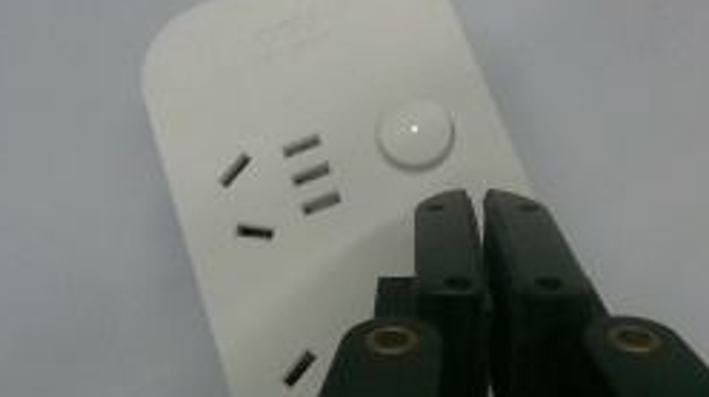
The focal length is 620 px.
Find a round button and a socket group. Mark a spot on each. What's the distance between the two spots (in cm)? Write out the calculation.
Round button: at (415, 135), depth ~ 12.6 cm
Socket group: at (270, 187), depth ~ 12.8 cm
Gap in the image plane ~ 3.2 cm
Depth gap = 12.8 - 12.6 = 0.2 cm
Straight-line distance = sqrt(gap in the image plane**2 + depth gap**2) = sqrt(3.2**2 + 0.2**2) = 3.2 cm
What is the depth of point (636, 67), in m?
0.157
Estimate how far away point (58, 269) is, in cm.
16.2
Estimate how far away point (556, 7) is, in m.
0.163
